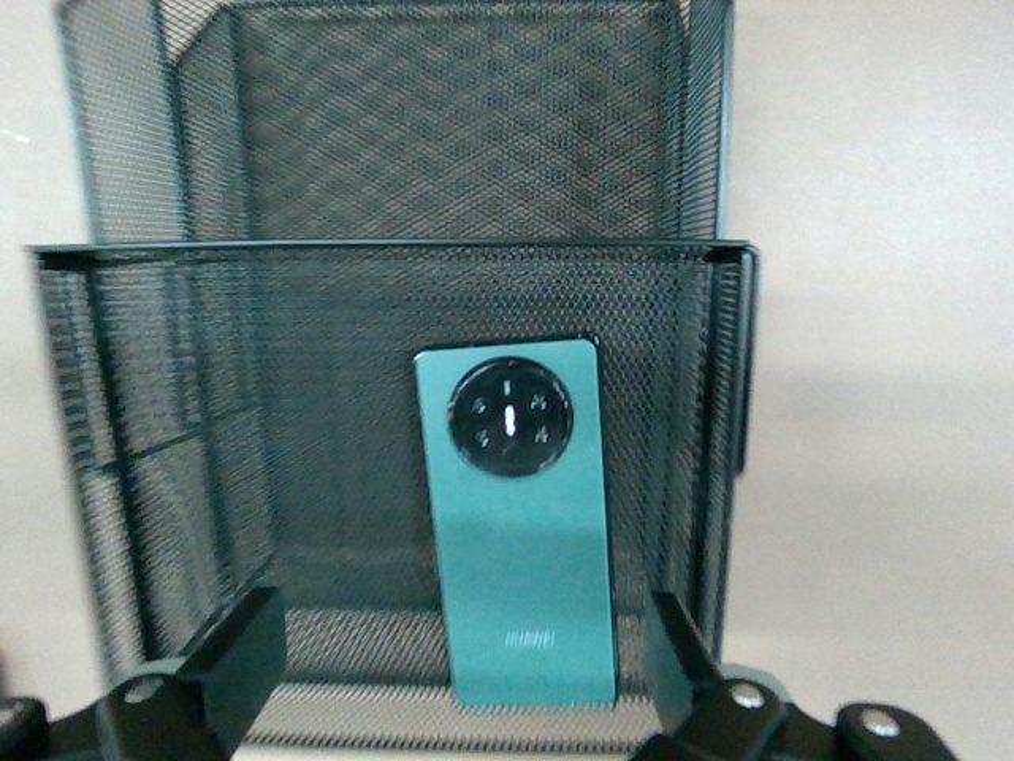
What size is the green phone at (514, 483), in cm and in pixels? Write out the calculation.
Actual span ≈ 15.3 cm
Opposite edges: (505, 345), (531, 707)
Span in pixels = √((531 - 505)² + (707 - 345)²) = 363 px
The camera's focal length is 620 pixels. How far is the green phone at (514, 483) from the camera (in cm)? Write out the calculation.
Distance = focal length · actual span / span in pixels = 620 · 15.3 / 363 = 26.1 cm
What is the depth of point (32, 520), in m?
0.404
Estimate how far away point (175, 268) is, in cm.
28.2
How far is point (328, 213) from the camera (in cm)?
35.5
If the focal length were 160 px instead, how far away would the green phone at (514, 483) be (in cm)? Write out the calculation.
Distance = focal length · actual span / span in pixels = 160 · 15.3 / 363 = 6.7 cm
